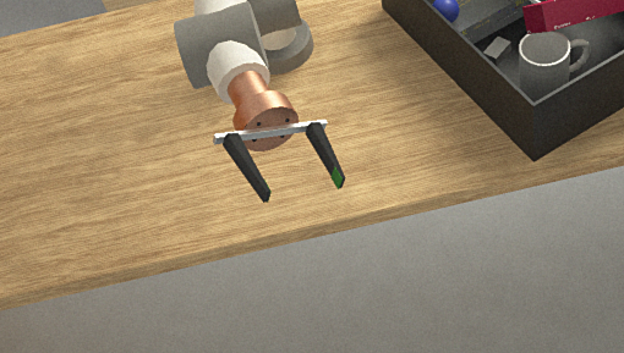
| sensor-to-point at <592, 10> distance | 3.8 feet |
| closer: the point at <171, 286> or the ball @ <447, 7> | The ball @ <447, 7> |
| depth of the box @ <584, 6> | 3.8 feet |
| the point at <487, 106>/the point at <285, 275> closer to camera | The point at <487, 106> |
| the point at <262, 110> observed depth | 3.0 feet |
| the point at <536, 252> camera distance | 6.4 feet |
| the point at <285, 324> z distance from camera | 6.5 feet |
